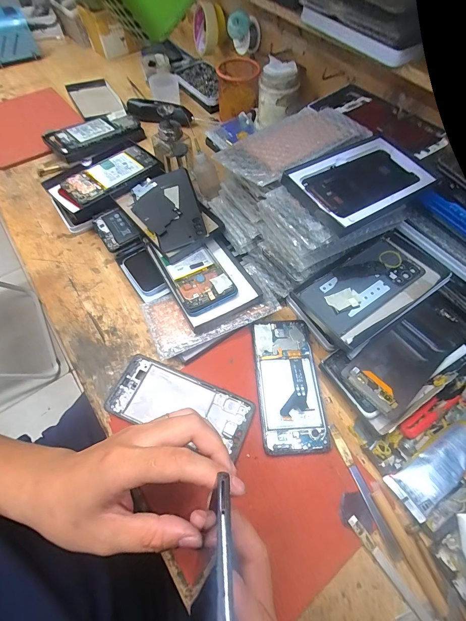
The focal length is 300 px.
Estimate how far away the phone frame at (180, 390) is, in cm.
34.7
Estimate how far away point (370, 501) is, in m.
0.31
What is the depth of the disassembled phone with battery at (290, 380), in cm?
35.8
